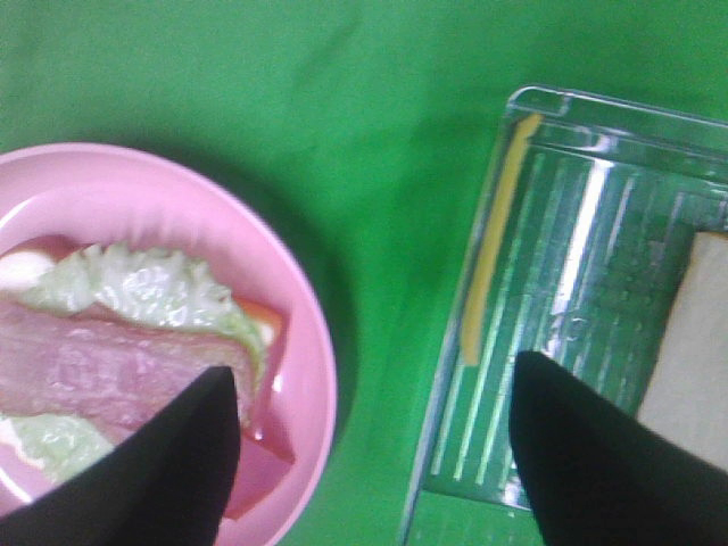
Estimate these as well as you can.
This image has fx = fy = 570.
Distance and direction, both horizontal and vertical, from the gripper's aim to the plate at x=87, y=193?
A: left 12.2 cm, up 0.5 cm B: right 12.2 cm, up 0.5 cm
A
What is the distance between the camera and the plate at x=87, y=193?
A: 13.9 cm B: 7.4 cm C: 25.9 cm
C
